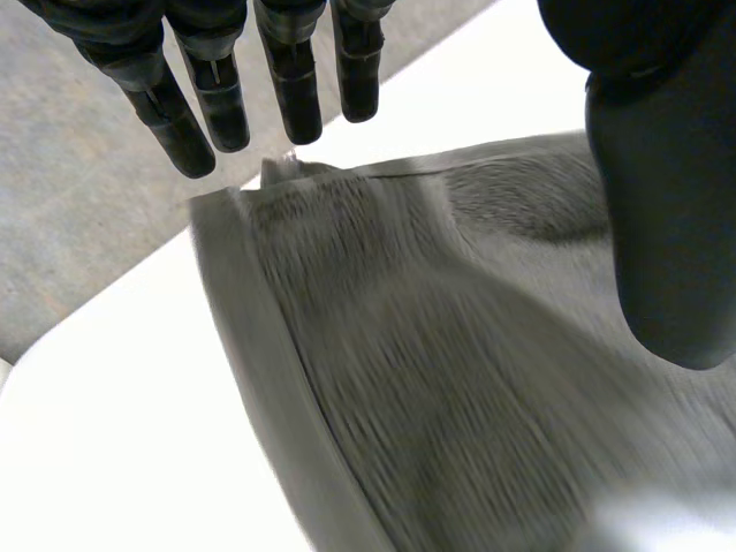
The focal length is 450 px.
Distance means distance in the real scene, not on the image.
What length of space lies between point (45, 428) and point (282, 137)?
1.432ft

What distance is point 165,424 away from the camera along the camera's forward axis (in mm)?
361

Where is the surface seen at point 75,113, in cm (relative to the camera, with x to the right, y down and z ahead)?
(-33.8, -18.8, 51.9)

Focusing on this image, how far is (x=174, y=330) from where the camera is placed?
0.452 metres

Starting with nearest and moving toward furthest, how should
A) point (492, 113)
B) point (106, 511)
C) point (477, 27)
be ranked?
1. point (106, 511)
2. point (492, 113)
3. point (477, 27)

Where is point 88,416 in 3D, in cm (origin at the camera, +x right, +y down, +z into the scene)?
(-25.5, 12.8, 40.9)

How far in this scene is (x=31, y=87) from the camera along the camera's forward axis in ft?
1.621

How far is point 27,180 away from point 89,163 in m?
0.068

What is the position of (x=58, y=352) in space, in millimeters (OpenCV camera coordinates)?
(-366, 90, 529)

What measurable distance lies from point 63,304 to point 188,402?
337 millimetres

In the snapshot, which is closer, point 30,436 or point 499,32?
point 30,436

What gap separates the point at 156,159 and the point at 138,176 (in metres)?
0.031

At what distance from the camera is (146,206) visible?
58.7 cm

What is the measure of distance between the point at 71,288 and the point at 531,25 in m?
0.677

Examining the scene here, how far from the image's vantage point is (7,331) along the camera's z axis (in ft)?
1.861

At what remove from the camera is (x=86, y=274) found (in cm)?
58.4

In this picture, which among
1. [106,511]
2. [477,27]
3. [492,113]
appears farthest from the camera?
[477,27]

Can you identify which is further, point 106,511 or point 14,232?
point 14,232

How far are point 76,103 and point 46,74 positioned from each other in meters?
0.037

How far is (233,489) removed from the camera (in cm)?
29.4

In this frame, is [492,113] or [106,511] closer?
[106,511]

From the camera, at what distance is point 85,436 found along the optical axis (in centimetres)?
38.9

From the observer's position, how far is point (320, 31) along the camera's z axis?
0.602 m
